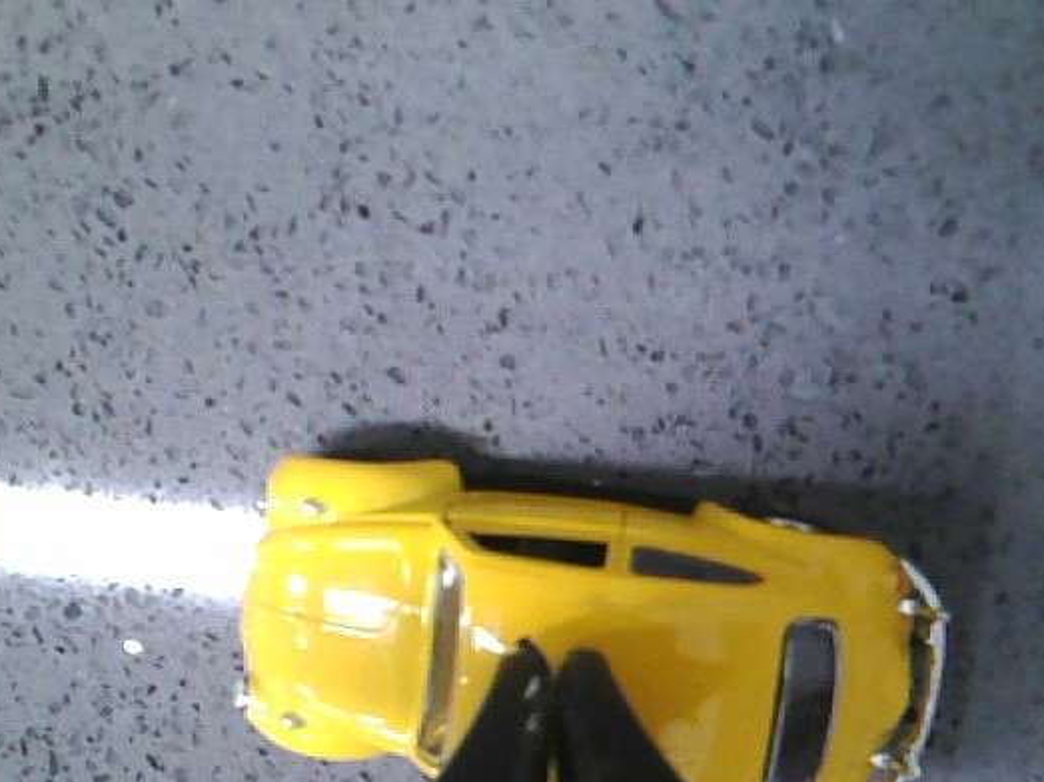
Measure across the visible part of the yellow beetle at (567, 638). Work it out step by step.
Physical size ~ 10.4 cm
Opposite edges: (249, 587), (936, 697)
Apparent size = sqrt((936 - 249)**2 + (697 - 587)**2) = 696 px
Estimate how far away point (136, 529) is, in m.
0.174
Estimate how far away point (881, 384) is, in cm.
16.0
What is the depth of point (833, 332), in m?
0.160
